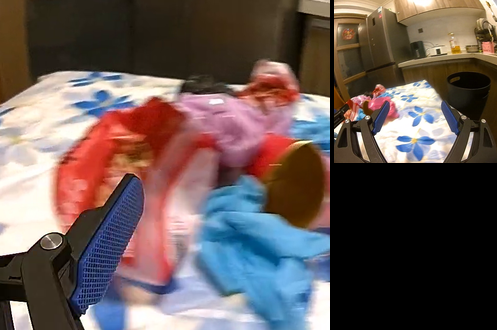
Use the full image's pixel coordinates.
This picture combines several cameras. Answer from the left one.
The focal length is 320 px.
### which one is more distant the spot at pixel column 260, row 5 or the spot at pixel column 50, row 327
The more distant is the spot at pixel column 260, row 5.

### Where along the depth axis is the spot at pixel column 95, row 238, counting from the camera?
It's about 91 mm away.

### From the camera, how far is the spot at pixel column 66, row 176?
I'd say 201 mm.

